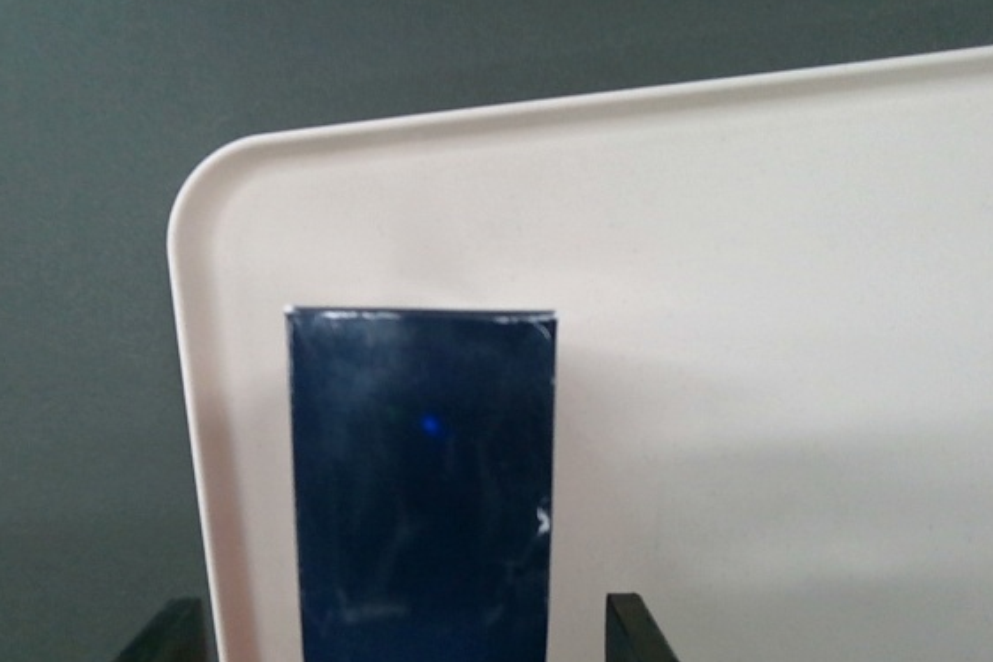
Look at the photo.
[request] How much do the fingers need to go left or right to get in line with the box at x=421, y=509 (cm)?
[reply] right: 0.6
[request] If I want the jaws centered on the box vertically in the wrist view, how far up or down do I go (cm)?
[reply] up: 2.6
